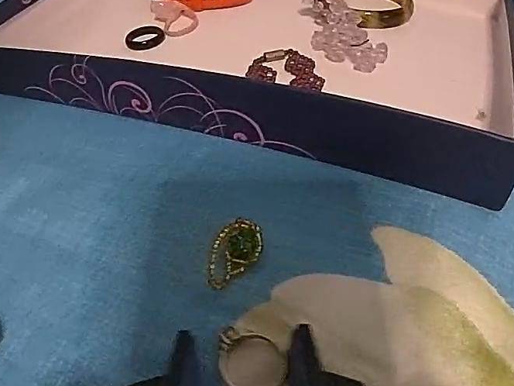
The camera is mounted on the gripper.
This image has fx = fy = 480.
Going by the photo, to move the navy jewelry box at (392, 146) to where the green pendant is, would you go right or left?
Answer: left
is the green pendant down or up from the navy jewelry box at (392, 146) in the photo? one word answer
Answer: down
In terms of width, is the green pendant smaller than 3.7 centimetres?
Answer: yes
